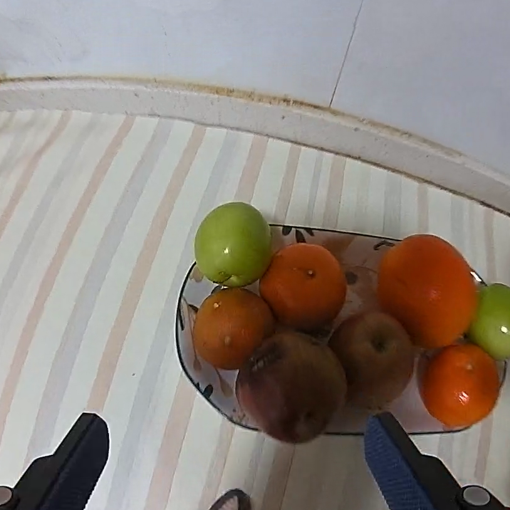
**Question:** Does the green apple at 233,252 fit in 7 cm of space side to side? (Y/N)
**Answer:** Y

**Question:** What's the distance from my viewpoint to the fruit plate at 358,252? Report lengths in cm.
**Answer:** 30.2 cm

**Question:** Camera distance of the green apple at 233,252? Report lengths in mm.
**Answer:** 240 mm

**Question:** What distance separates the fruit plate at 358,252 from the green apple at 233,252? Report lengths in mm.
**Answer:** 121 mm

